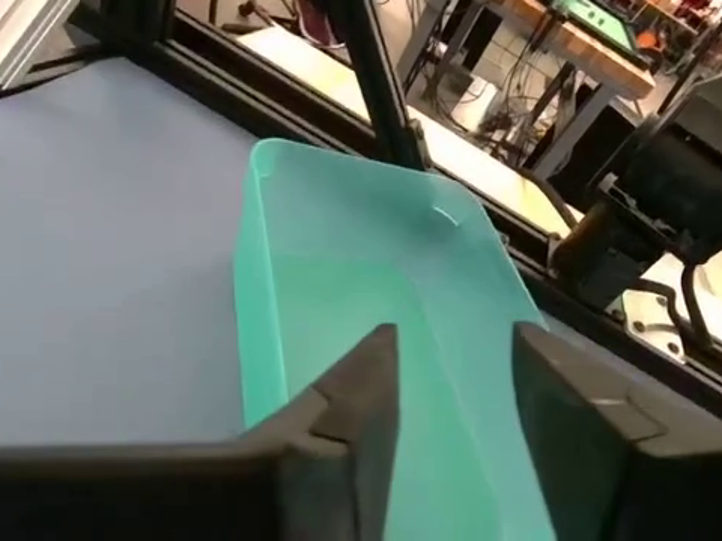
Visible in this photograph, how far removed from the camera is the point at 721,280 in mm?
2669

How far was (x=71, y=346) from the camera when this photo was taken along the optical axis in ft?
0.647

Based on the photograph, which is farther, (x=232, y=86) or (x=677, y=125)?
(x=232, y=86)

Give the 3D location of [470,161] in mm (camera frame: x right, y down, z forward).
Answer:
(102, -101, 445)

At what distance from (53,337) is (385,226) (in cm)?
16.9

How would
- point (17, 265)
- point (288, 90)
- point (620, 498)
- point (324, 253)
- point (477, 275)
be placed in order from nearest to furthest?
point (620, 498) < point (17, 265) < point (477, 275) < point (324, 253) < point (288, 90)

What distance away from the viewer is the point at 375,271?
0.291 metres

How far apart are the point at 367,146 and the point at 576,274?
17.7 cm

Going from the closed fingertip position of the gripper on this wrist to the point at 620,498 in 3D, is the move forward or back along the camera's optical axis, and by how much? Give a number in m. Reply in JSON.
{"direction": "back", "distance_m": 0.049}

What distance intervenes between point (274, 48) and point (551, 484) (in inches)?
17.57

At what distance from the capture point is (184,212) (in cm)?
27.0

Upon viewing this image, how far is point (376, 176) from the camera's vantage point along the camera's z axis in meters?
0.260

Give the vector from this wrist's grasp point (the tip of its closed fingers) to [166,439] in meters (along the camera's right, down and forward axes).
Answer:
(-0.091, 0.044, 0.078)

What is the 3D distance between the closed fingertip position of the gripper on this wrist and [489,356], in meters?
0.145

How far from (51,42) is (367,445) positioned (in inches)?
13.89

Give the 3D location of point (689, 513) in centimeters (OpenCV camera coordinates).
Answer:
(3.3, 2.5, 4.6)

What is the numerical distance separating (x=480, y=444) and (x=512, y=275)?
3.37 inches

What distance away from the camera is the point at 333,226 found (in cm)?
27.6

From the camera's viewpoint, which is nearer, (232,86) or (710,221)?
(710,221)

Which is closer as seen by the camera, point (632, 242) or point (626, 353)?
point (632, 242)

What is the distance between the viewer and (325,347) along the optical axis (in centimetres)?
24.4

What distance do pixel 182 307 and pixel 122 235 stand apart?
5.0 centimetres

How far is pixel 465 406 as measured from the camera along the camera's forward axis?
0.818 feet

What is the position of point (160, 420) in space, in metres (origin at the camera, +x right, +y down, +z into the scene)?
(-0.076, 0.057, 0.191)

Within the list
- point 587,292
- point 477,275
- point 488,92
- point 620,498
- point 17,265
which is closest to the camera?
point 620,498

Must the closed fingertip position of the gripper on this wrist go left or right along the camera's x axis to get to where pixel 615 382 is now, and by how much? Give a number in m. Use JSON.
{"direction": "right", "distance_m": 0.019}

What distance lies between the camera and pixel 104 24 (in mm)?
332
